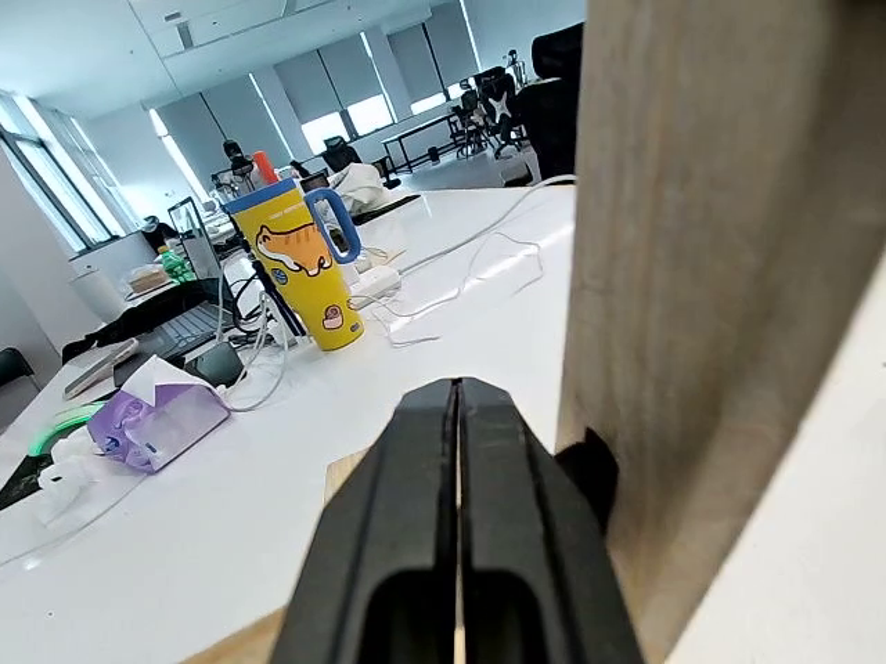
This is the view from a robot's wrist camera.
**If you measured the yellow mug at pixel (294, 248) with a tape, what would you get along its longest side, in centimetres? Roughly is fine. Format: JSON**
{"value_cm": 20}

